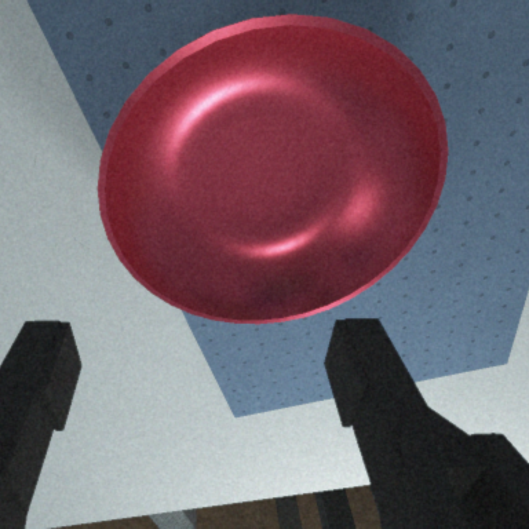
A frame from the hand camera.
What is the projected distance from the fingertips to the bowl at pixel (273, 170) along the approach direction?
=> 4.1 in
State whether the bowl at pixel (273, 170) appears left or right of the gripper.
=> Right
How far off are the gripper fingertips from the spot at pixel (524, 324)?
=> 11.2 in
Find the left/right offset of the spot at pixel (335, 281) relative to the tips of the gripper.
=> 2.8 in right
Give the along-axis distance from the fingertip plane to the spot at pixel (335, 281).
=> 3.4 in
